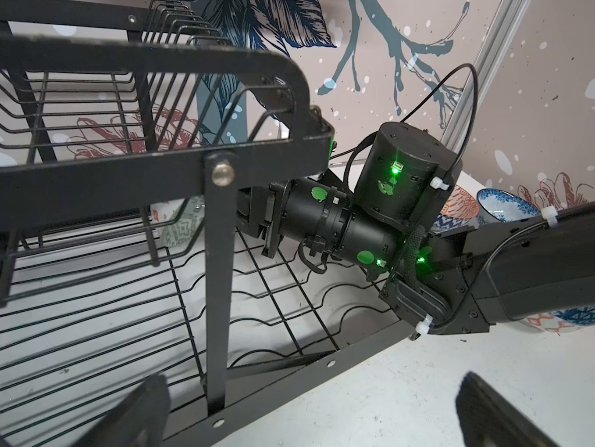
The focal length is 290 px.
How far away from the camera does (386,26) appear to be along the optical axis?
0.56 metres

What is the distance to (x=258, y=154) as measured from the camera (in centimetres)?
11.1

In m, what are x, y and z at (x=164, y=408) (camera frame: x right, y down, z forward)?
(-0.042, 0.054, 0.096)

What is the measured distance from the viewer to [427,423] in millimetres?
286

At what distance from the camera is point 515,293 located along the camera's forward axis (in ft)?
0.66

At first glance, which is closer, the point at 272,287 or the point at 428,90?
the point at 272,287

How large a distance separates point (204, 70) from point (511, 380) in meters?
0.42

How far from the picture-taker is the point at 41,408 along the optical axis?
25.4 centimetres

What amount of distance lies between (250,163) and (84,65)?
0.05 meters

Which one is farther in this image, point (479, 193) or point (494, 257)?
point (479, 193)

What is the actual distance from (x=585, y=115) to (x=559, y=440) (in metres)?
0.56

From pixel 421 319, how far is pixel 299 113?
0.19m

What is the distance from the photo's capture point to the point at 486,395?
0.08m

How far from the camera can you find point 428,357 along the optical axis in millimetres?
338

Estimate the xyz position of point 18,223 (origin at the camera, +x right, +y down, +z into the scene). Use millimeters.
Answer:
(-75, 0, 83)

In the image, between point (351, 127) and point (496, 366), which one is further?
point (351, 127)

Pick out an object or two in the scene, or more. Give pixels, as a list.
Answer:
- grey-green patterned bowl (182,228)

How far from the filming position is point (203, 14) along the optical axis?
429 mm
